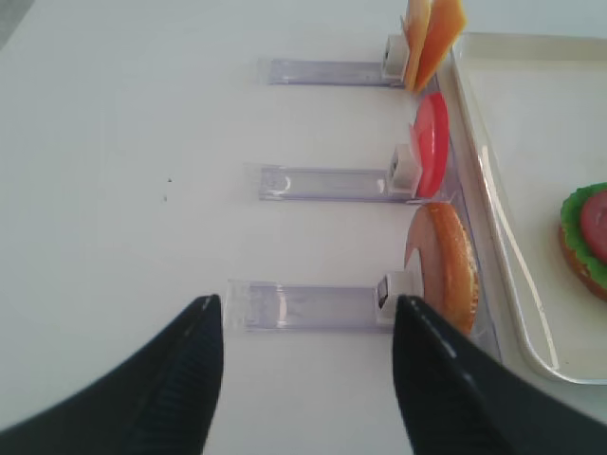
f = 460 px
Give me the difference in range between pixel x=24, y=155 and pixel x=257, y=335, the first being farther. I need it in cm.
8.8
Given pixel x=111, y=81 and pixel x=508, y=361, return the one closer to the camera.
pixel x=508, y=361
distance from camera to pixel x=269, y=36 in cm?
51.7
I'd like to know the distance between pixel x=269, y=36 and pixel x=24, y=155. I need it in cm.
27.4
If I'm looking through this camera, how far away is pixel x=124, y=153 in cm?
40.9
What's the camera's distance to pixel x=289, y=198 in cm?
38.5
